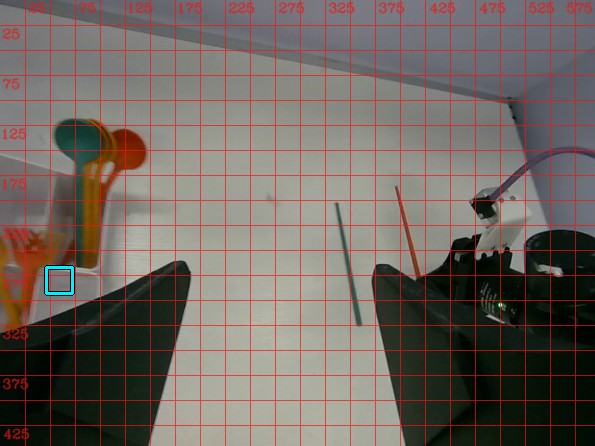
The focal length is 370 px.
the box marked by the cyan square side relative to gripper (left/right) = left
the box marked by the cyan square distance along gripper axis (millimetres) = 95
